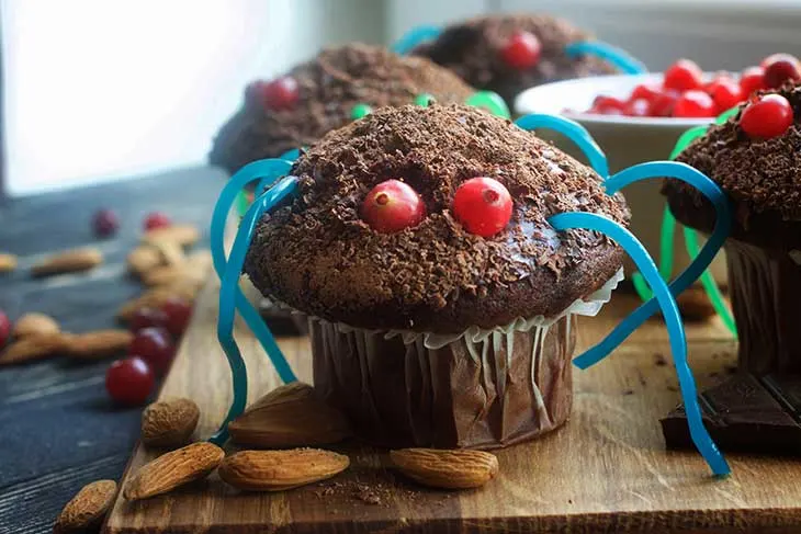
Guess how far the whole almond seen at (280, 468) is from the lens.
approx. 34.3cm

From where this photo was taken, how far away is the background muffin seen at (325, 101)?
approx. 46.3cm

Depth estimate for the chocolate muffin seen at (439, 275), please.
approx. 33.8cm

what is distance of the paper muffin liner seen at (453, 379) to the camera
approx. 35.7cm

